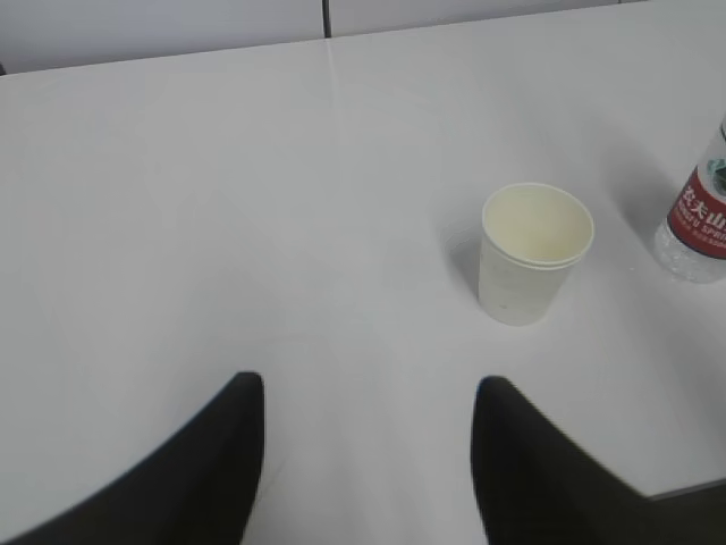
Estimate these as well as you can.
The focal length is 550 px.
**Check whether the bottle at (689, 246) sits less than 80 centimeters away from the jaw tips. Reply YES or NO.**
YES

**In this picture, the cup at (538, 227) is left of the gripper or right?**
right

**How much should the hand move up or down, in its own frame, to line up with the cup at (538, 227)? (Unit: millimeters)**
34 millimeters down

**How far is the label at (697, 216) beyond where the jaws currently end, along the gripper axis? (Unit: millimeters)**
251 millimeters

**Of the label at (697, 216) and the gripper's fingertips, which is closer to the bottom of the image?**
the gripper's fingertips

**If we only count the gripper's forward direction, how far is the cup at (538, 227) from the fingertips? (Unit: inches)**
9.4 inches

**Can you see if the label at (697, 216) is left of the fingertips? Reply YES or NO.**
NO

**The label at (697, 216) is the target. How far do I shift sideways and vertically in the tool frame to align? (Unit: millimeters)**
211 millimeters to the right and 31 millimeters down

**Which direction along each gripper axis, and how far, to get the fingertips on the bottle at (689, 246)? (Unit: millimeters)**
215 millimeters to the right, 54 millimeters down and 259 millimeters forward

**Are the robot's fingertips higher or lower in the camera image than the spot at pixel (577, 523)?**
higher

